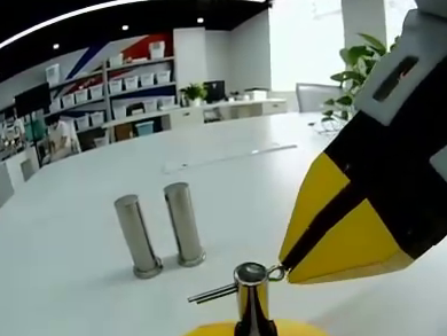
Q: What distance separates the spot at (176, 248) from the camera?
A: Roughly 209 mm from the viewpoint.
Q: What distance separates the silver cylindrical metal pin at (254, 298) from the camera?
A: Roughly 83 mm from the viewpoint.
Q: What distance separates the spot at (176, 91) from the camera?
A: Roughly 5045 mm from the viewpoint.
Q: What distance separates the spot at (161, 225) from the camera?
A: Roughly 251 mm from the viewpoint.
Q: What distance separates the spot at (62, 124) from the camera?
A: Roughly 3479 mm from the viewpoint.
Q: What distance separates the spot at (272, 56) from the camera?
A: Roughly 4359 mm from the viewpoint.
